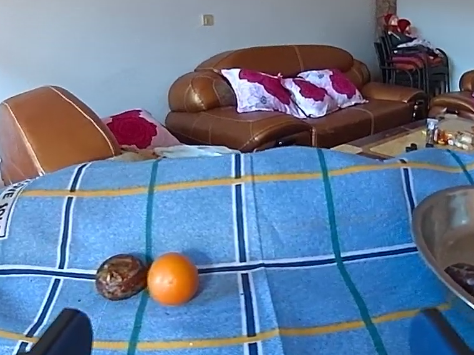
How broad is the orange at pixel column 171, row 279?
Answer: 3.6 cm
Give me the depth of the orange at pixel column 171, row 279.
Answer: 25.5 cm
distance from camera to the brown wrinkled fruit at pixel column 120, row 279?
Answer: 26.6 cm
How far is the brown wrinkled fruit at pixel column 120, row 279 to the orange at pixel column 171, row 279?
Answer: 4.4 cm
